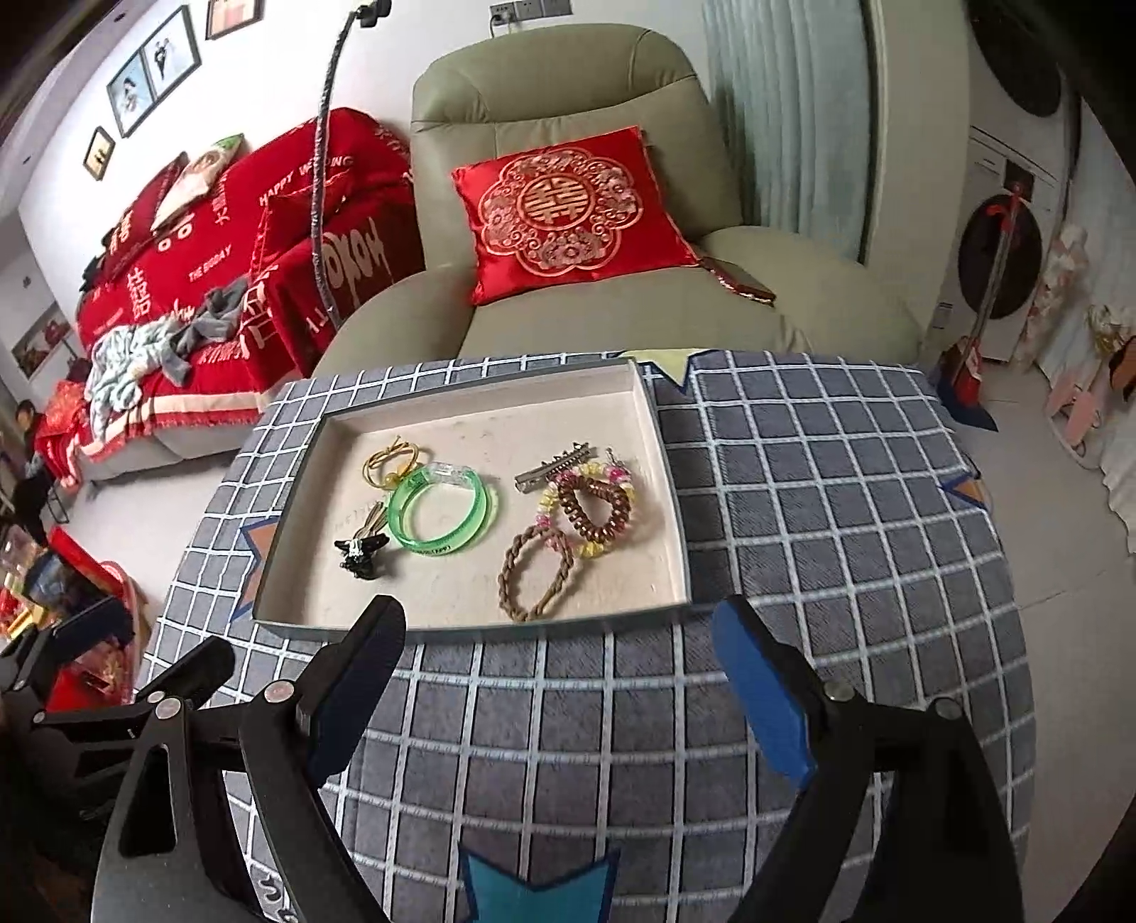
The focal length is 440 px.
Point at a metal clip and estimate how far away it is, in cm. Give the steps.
Position in the image: (526, 482)
Edges: (516, 487), (591, 446)
Size in the image = √((591 − 516)² + (487 − 446)²) = 85 px
Actual size ≈ 6.3 cm
Distance = focal length × actual size / size in the image = 440 × 6.3 / 85 = 32.6 cm
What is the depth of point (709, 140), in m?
0.74
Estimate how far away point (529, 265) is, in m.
0.70
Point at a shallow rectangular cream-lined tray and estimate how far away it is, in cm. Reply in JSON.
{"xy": [506, 424], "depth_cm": 35.9}
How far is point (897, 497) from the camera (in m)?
0.25
